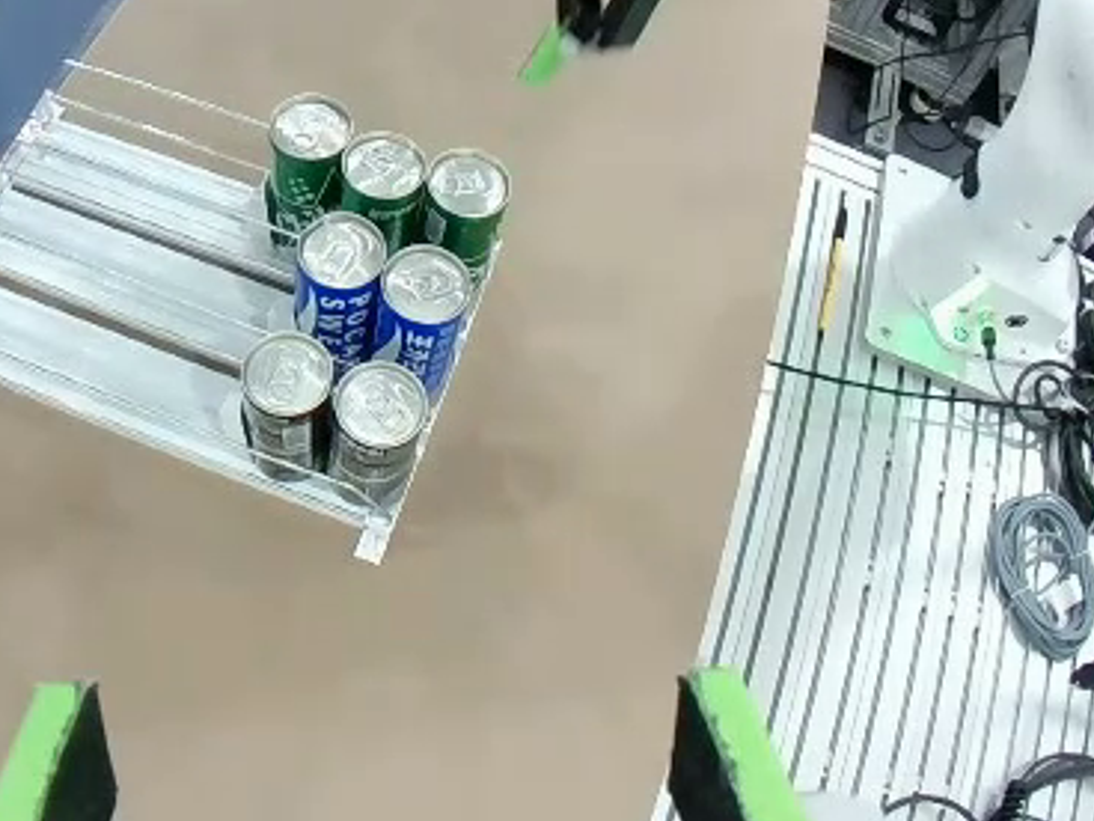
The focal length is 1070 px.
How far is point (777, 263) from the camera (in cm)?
81.0
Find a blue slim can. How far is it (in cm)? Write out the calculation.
Location: (426, 281)
Edge pixels: (377, 307), (460, 331)
Size in the image = √((460 − 377)² + (331 − 307)²) = 86 px
Real size ≈ 4.9 cm
Depth = focal length × real size / size in the image = 1070 × 4.9 / 86 = 61.0 cm
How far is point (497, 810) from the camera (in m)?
0.614
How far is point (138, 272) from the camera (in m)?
0.744
